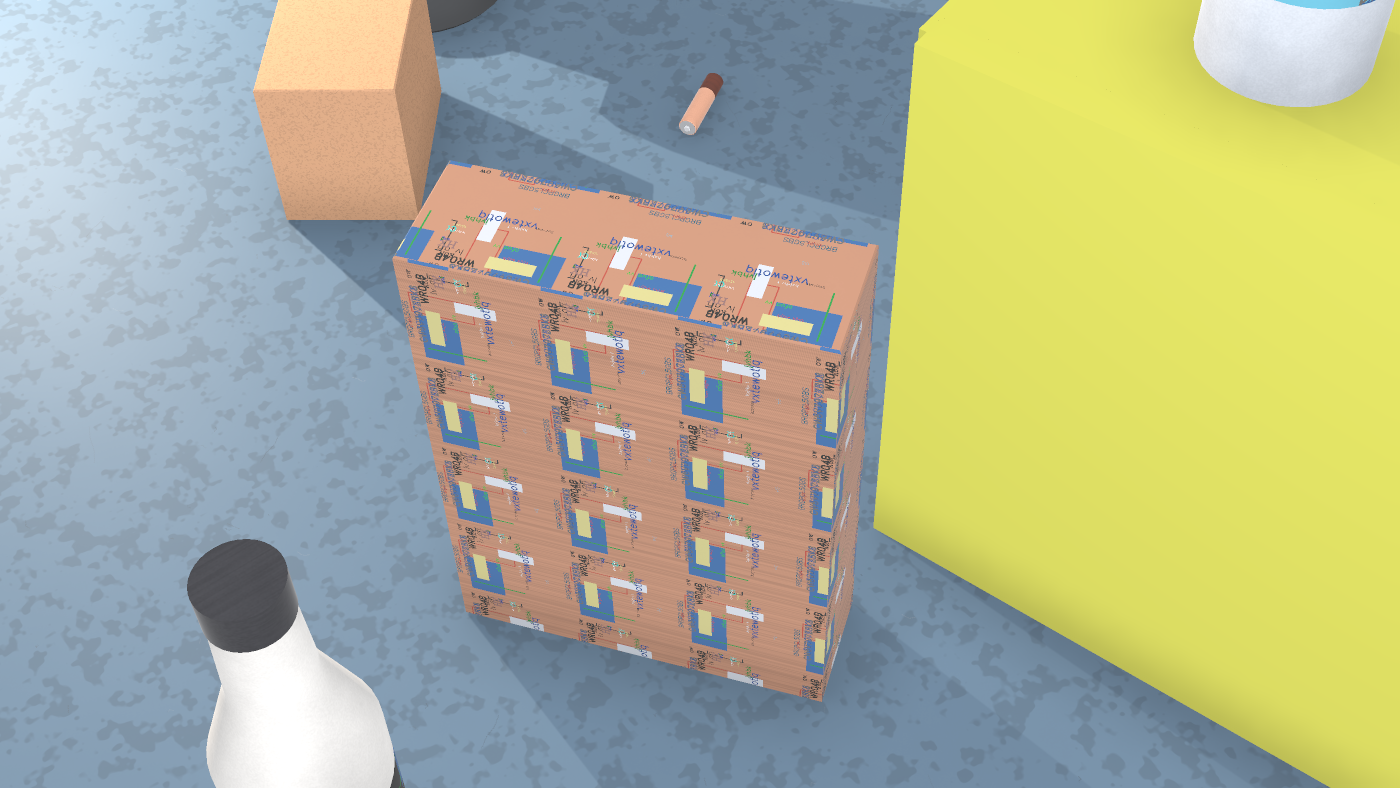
Is the box at (644, 419) or the point at (495, 5) the nearer one? Looks like the box at (644, 419).
depth of the battery at (701, 104)
I need it in m. The camera is 1.024 m from the battery at (701, 104).
Does the point at (678, 672) lie farther from the camera than the point at (744, 451)? Write 1 for yes and 0 for no. 1
What's the range from the camera to the point at (415, 442)? I need it in m. The point at (415, 442) sits about 0.882 m away.
whats closer to the camera the point at (348, 98) or the point at (1059, 176) The closer one is the point at (1059, 176).
Depth reading at the point at (181, 645)? I need it in m. 0.809 m, roughly.
Quick check: how far is the battery at (701, 104) from the point at (744, 451)? I need it in m. Somewhere around 0.400 m.
What's the distance between the box at (644, 419) and the point at (415, 442)? I need it in m. They're about 0.239 m apart.
